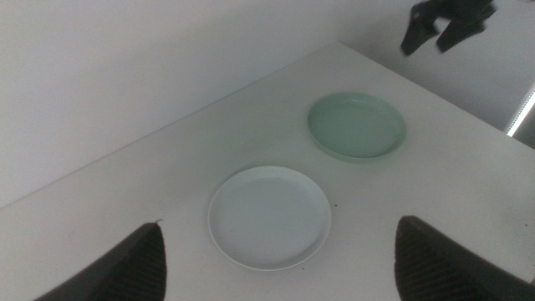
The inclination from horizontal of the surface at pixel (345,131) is 2°.
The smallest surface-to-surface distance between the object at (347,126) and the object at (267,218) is 7.0 cm.
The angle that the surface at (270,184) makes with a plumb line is 88°.
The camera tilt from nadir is 44°.
